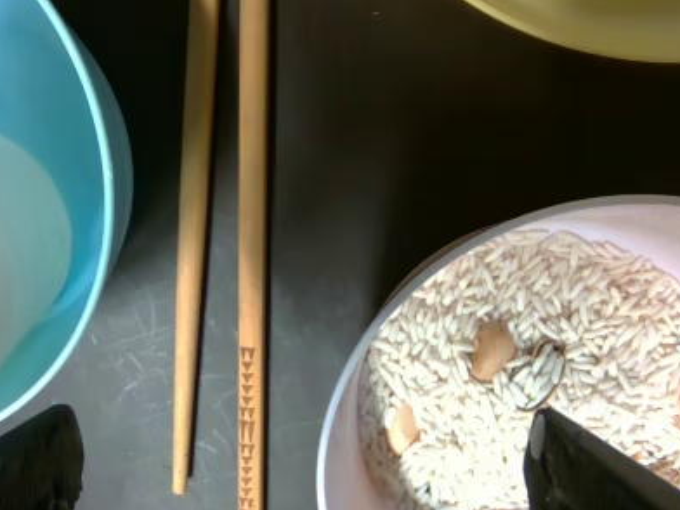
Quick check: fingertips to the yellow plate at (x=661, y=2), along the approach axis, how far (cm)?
7.4 centimetres
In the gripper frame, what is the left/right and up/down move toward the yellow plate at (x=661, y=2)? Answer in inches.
3.4 inches to the right, then 2.8 inches up
